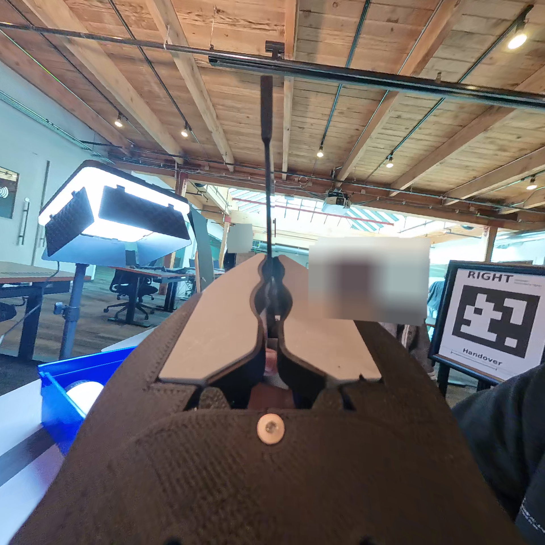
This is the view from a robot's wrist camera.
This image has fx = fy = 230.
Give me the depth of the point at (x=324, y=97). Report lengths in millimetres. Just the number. 3082
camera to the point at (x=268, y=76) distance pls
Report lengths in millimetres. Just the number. 108
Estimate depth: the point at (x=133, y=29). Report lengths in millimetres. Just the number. 2580
